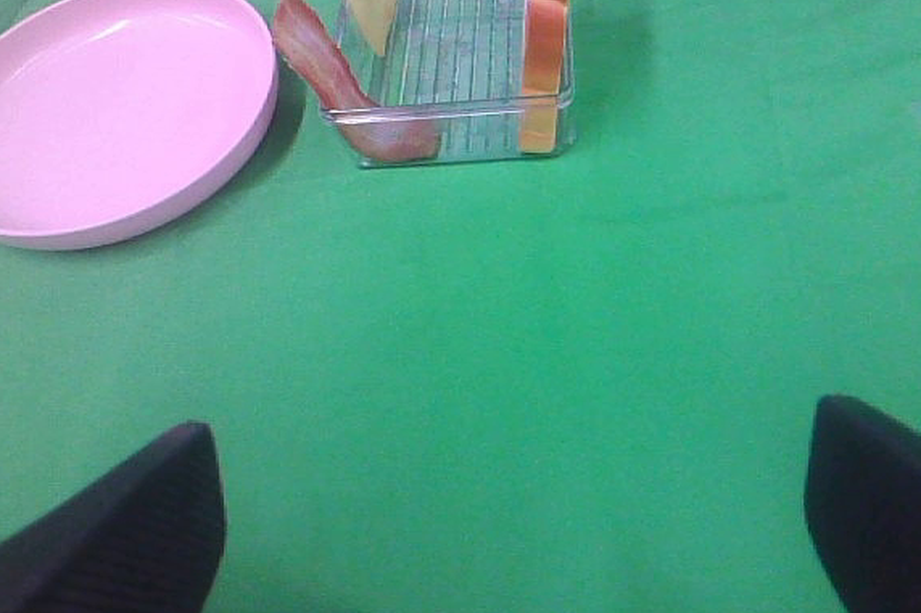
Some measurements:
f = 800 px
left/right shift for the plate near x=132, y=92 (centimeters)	21.1 left
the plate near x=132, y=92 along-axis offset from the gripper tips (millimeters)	392
